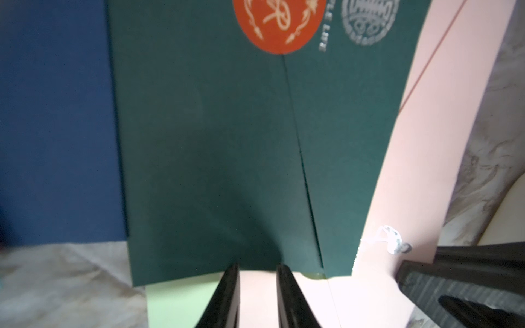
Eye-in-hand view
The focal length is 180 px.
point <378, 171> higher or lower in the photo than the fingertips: Higher
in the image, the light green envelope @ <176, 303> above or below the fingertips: Below
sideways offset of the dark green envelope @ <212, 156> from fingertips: Left: 1.9 centimetres
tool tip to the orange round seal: 10.4 centimetres
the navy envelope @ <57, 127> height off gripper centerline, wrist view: Up: 7.3 centimetres
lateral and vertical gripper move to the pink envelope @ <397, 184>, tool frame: Right: 8.2 centimetres, then up: 3.1 centimetres
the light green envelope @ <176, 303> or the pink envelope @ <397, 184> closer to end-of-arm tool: The light green envelope
